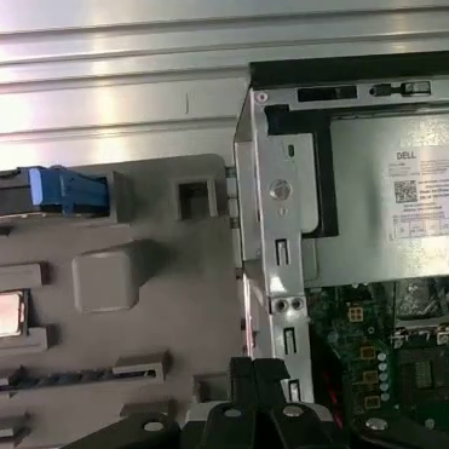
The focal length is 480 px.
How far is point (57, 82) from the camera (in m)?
0.381
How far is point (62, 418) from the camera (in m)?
0.362
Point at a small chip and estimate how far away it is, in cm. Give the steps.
Position in the image: (1, 310)
Edge pixels: (1, 293), (1, 337)
Size in pixels = 337 − 293 = 44 px
Actual size ≈ 3.2 cm
Distance = focal length × actual size / size in pixels = 480 × 3.2 / 44 = 34.9 cm
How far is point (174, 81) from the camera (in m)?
0.383
